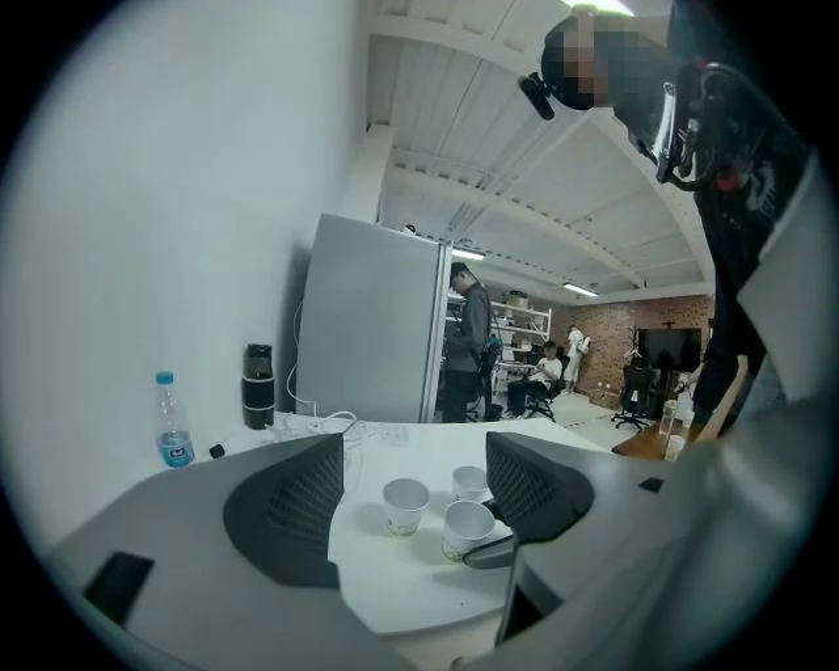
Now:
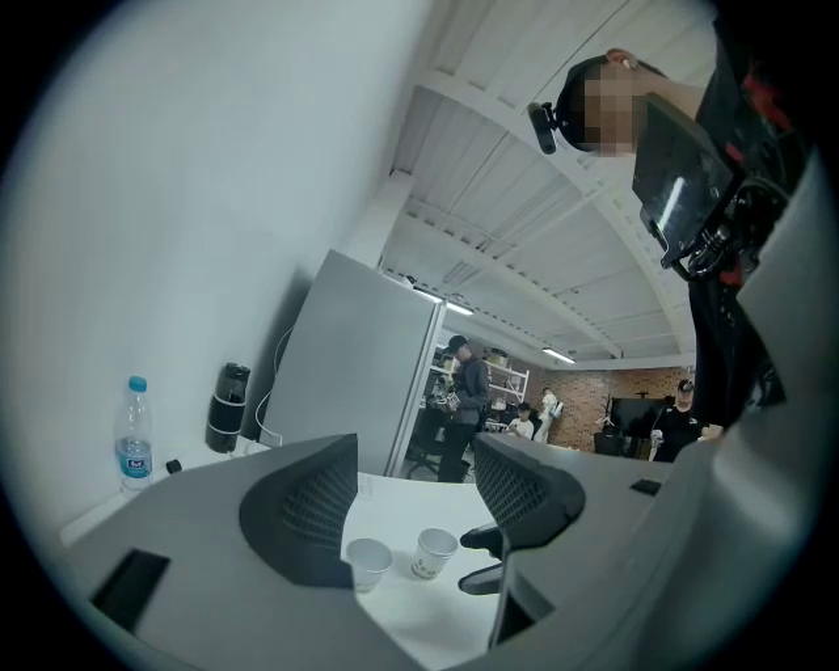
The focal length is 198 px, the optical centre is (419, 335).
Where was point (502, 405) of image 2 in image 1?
[528, 347]
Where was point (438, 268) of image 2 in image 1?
[440, 215]
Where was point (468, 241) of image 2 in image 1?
[466, 181]
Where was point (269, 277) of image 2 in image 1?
[269, 255]
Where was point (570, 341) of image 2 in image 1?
[590, 273]
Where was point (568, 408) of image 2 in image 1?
[595, 343]
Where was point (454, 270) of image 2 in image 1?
[457, 215]
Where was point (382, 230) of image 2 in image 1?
[372, 187]
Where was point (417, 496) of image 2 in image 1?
[452, 437]
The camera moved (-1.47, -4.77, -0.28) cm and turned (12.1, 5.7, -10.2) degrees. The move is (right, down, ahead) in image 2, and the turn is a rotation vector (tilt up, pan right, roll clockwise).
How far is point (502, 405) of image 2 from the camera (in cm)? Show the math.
Match in image 1: (528, 347)
Lens distortion: small
Corrected for the turn = (528, 347) rotated by (-12.1, -5.7, 10.2) degrees = (500, 406)
Disparity in x = 500 - 502 = -2 px, too small to triangulate
Estimated depth ≈ 351.3 cm
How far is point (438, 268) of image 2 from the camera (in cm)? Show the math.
Match in image 1: (440, 215)
Lens distortion: too large to triangulate
Estimated depth ≈ 295.1 cm
